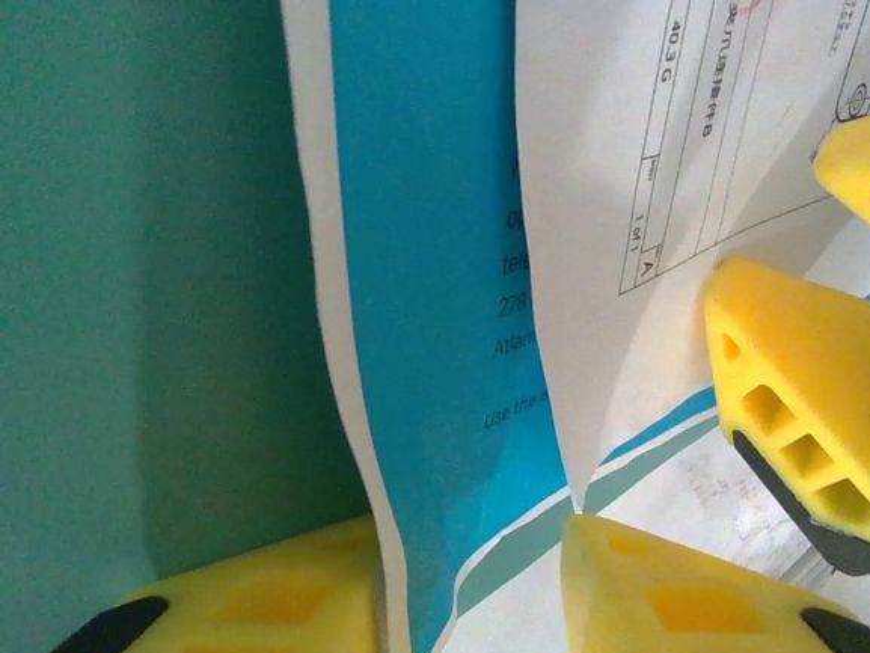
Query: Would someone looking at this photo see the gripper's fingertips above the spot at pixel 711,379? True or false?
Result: false
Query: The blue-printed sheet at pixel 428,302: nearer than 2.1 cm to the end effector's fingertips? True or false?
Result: false
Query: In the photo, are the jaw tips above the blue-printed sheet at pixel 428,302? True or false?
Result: false
